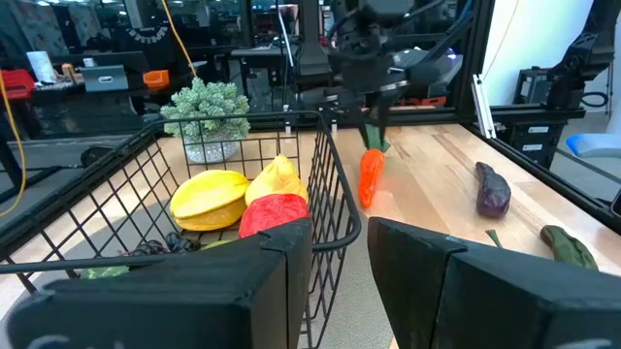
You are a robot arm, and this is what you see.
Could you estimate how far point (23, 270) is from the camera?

6in.

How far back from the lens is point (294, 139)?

27in.

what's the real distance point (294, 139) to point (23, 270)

21in.

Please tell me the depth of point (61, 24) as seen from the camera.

109in.

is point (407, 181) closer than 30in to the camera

Yep.

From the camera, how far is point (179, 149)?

25in.

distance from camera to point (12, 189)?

102in.

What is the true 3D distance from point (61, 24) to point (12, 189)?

59in.

